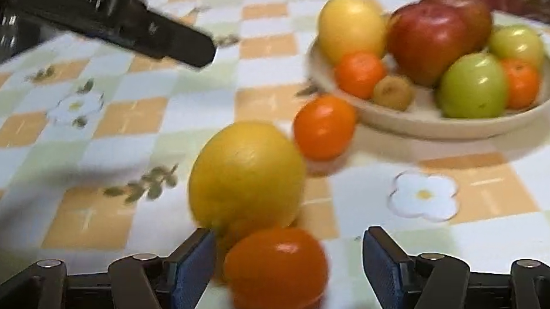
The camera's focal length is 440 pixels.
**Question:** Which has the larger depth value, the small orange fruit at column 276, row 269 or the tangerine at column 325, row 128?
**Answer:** tangerine

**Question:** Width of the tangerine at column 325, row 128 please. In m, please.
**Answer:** 0.036

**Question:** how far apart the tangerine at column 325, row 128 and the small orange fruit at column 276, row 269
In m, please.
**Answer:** 0.118

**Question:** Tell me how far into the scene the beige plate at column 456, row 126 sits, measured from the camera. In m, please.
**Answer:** 0.239

